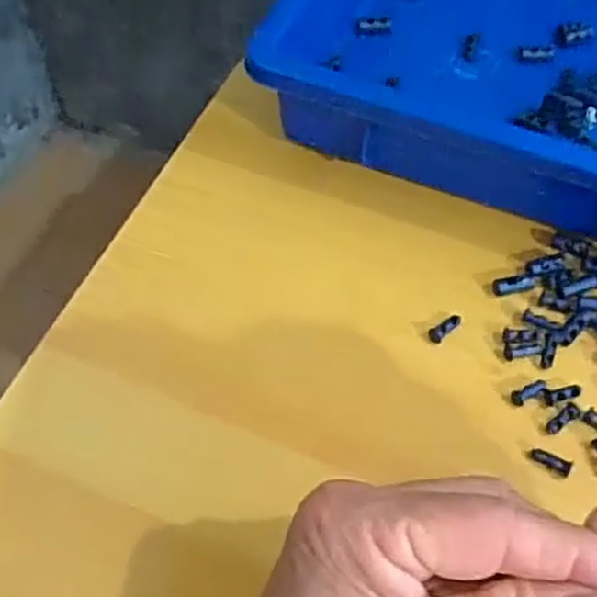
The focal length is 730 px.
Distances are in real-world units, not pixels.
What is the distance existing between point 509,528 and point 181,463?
0.482 ft

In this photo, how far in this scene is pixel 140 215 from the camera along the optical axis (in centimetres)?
35.4

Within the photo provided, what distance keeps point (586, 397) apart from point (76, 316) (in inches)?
8.74

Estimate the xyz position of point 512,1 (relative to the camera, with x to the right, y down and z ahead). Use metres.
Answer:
(0.128, -0.177, 0.435)

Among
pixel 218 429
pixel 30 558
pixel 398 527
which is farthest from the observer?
pixel 218 429

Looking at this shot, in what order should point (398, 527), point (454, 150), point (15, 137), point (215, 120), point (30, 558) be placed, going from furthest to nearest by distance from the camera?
point (15, 137) > point (215, 120) > point (454, 150) > point (30, 558) > point (398, 527)

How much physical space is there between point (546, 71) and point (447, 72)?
0.183 ft

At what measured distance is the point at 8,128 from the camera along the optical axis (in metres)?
0.997

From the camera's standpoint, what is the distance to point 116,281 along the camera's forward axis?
1.091ft

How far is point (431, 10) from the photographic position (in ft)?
1.407

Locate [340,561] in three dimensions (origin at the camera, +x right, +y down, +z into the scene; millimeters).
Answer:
(11, 66, 183)

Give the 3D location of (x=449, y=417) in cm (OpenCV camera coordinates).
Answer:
(6.4, 5.0, 30.4)

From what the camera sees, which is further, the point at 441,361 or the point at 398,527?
the point at 441,361

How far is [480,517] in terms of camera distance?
185 millimetres

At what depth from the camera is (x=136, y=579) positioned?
0.271 meters

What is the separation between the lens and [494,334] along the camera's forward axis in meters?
0.322

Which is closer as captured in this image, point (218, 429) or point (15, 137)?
point (218, 429)

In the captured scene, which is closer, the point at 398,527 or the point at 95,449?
the point at 398,527

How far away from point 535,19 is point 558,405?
0.243 meters

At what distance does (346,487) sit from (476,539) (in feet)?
0.119

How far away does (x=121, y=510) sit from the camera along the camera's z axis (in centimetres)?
28.1

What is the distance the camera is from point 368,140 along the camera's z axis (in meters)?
0.348

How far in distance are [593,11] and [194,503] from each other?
0.361 meters
